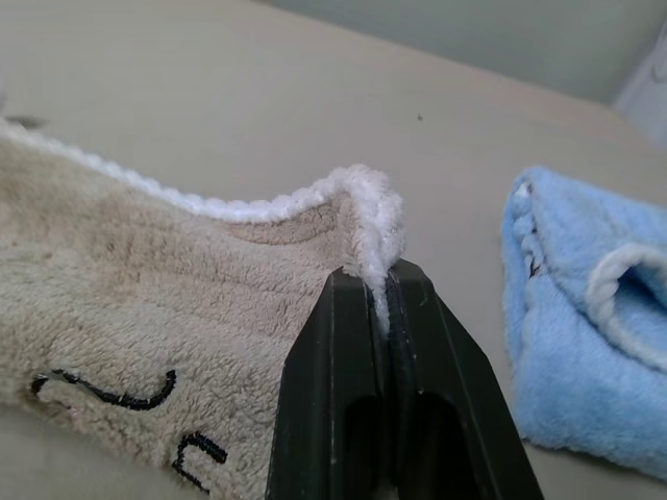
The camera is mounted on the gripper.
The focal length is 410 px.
Question: Looking at this photo, what's the depth of the spot at (229, 245)?
Answer: Approximately 5 inches.

Question: Tell me whether the spot at (106, 225) is closer to the camera than the spot at (367, 341).
Answer: No.

Question: For the spot at (508, 221) and the spot at (58, 363), which is farther from the camera?
Answer: The spot at (508, 221).

Question: Distance from camera: which is greater, the spot at (609, 463) or the spot at (523, 296)?
Answer: The spot at (523, 296).

Question: Please compute the straight-line distance between the spot at (609, 463) and the spot at (229, 245).
Answer: Approximately 6 inches.

Question: Between the spot at (508, 221) and the spot at (106, 225), how far is it?
Answer: Approximately 8 inches.

